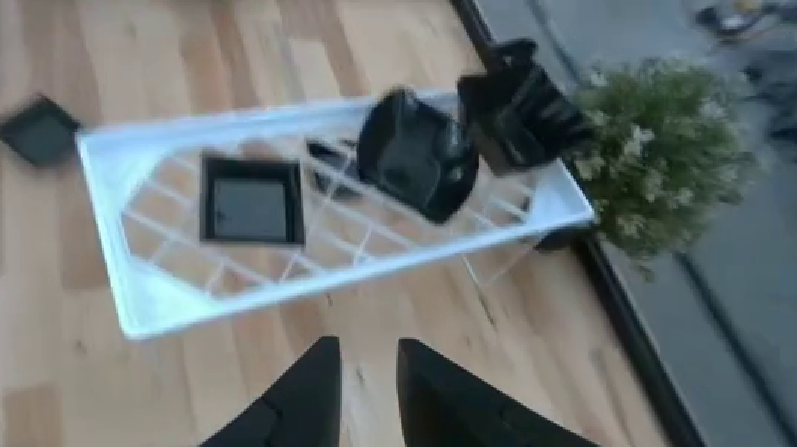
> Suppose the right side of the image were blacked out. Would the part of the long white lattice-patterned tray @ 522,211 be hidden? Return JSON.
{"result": "yes"}
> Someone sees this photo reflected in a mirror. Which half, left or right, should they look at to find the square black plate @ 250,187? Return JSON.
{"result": "right"}
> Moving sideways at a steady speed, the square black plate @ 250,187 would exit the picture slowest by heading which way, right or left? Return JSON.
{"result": "right"}
